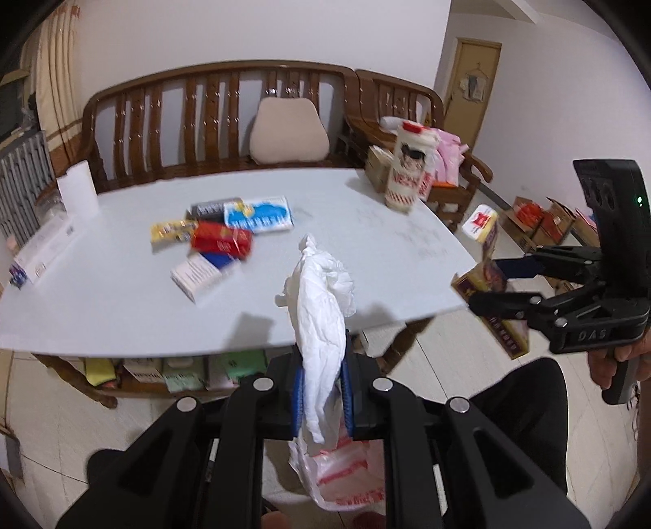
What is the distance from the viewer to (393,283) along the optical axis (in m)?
0.362

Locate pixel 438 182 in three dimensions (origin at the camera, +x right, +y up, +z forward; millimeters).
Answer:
(601, 475, 1145)

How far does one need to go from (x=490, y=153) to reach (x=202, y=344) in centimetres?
309.6

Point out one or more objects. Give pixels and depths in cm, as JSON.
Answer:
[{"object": "plastic bag", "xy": [341, 476], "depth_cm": 49.1}]

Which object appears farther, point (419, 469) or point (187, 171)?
point (187, 171)

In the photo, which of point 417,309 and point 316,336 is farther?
point 417,309

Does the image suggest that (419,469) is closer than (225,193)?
Yes

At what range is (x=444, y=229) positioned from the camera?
0.493m

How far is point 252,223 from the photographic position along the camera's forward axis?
0.387 m

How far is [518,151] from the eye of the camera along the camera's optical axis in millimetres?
1722

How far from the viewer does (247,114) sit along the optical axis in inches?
45.80

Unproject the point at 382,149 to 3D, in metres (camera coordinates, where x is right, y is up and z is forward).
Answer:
(0.154, 0.324, 0.583)

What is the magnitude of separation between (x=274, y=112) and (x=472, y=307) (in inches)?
52.01

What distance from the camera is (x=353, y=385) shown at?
7.8 cm

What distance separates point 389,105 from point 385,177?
1.208m

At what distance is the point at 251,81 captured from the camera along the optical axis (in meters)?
1.058

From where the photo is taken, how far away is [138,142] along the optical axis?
97.4 centimetres

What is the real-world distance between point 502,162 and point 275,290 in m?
2.858
